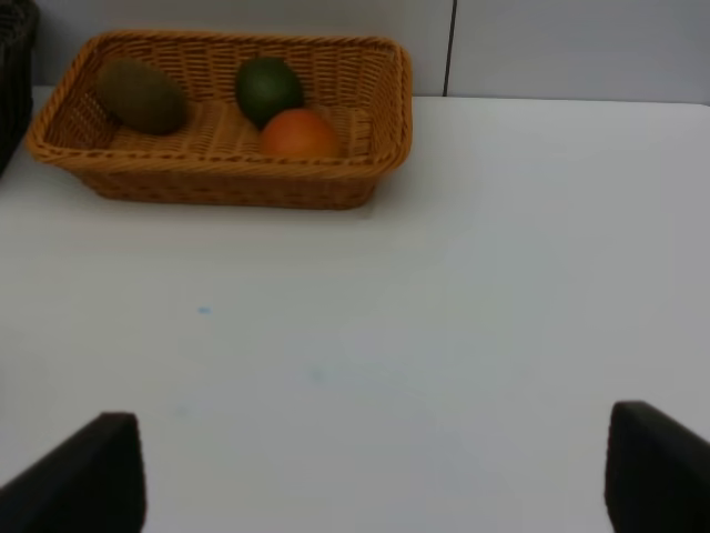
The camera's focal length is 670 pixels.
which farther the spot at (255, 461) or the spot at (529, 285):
The spot at (529, 285)
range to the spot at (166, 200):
55 centimeters
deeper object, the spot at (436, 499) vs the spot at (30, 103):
The spot at (30, 103)
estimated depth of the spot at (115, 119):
62 centimeters
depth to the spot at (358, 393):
44 centimeters
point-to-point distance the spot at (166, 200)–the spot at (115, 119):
12 centimeters
